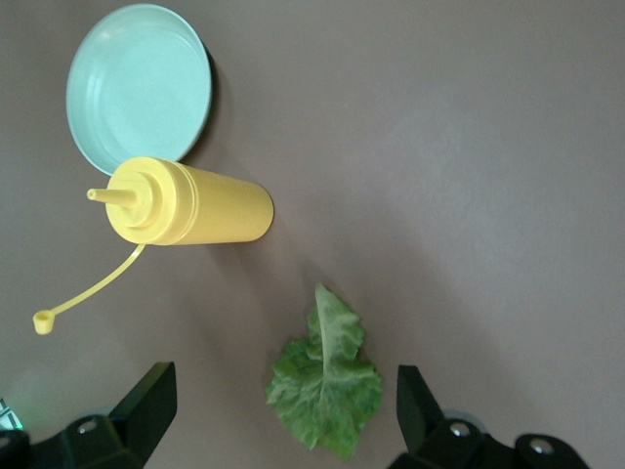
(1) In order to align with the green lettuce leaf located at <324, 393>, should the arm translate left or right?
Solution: right
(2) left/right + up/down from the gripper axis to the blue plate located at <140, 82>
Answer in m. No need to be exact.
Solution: left 0.19 / up 0.21
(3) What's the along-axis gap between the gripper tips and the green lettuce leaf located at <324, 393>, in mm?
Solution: 197
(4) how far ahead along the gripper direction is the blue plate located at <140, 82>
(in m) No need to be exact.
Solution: 0.31
